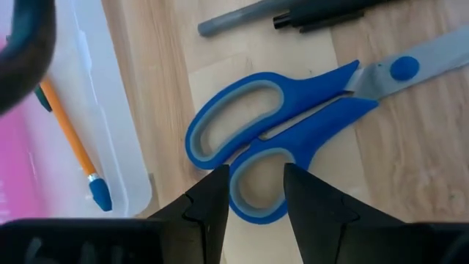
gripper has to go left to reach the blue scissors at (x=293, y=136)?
Nope.
